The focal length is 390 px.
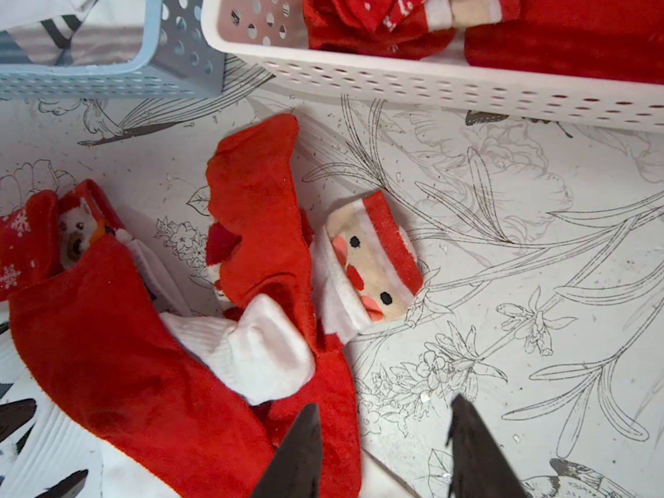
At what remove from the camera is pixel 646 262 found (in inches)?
8.43

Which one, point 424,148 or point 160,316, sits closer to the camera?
point 424,148

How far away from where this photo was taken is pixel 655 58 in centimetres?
18.1

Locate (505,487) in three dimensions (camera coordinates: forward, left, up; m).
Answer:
(0.069, -0.030, -0.038)

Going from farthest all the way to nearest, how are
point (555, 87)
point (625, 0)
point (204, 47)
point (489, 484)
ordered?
point (204, 47)
point (625, 0)
point (555, 87)
point (489, 484)

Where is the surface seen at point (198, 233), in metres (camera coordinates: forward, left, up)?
(0.318, 0.099, 0.013)

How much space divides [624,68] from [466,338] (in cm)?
17.7

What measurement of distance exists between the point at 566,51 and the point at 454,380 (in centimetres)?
20.3

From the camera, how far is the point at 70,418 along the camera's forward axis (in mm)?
288

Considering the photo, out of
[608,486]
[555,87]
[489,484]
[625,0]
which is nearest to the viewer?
[489,484]

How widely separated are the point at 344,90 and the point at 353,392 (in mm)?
190

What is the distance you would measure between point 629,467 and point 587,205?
0.480 ft

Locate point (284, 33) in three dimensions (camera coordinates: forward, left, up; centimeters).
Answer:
(26.6, 3.2, 14.1)

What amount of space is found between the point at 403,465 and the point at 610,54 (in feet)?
0.885

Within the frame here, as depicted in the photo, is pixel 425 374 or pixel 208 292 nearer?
pixel 425 374

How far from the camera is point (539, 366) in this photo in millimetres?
238

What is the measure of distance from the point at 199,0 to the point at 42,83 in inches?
4.77

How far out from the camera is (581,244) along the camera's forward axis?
0.741 ft

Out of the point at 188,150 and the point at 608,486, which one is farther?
the point at 188,150

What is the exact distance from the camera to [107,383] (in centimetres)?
27.5

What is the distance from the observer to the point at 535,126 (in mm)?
232

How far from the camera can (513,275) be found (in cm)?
24.1

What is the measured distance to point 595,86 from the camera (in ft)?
0.488
